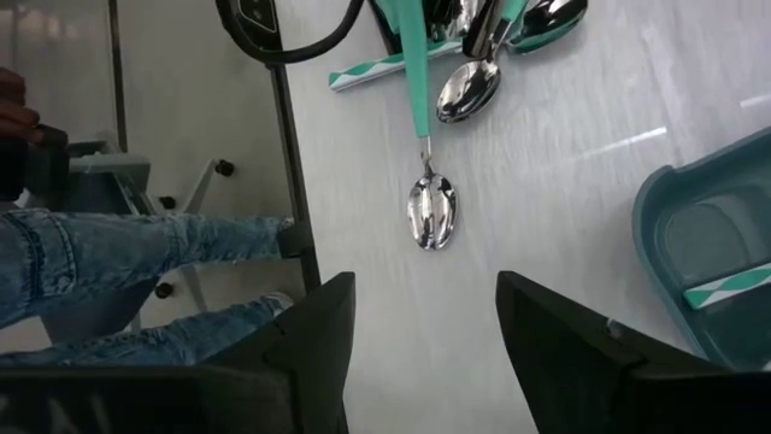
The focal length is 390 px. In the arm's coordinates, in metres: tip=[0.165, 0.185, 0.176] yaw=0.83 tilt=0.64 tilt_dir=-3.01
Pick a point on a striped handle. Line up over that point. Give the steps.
Striped handle: pixel (711, 293)
Going straight down, the gripper lands at: (533, 255)
Error right in the image ≈ 0.095 m
Error up in the image ≈ -0.018 m
Image right, in the arm's axes = (cos(yaw), sin(yaw)) = (cos(0.83), sin(0.83)) = (0.675, 0.738)
Image up, in the arm's axes = (-sin(yaw), cos(yaw)) = (-0.738, 0.675)
Move = error right × image right + error up × image up = 0.095 × (0.675, 0.738) + (-0.018) × (-0.738, 0.675) = (0.077, 0.058) m
New position = tip + move = (0.165, 0.185) + (0.077, 0.058) = (0.242, 0.243) m
Distance to move = √(0.077² + 0.058²) = 0.096 m
Lined up before moving (within 0.02 m)? 0.096 ≥ 0.02, so no
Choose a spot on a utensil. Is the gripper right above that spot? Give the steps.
Utensil: pixel (470, 89)
Going straight down, the gripper lands at: (533, 255)
Error right in the image ≈ -0.039 m
Error up in the image ≈ 0.116 m
Image right, in the arm's axes = (cos(yaw), sin(yaw)) = (cos(0.83), sin(0.83)) = (0.675, 0.738)
Image up, in the arm's axes = (-sin(yaw), cos(yaw)) = (-0.738, 0.675)
Move = error right × image right + error up × image up = -0.039 × (0.675, 0.738) + 0.116 × (-0.738, 0.675) = (-0.112, 0.050) m
New position = tip + move = (0.165, 0.185) + (-0.112, 0.050) = (0.053, 0.235) m
Distance to move = √((-0.112)² + 0.050²) = 0.123 m
Lined up (within 0.02 m)? 0.123 ≥ 0.02, so no
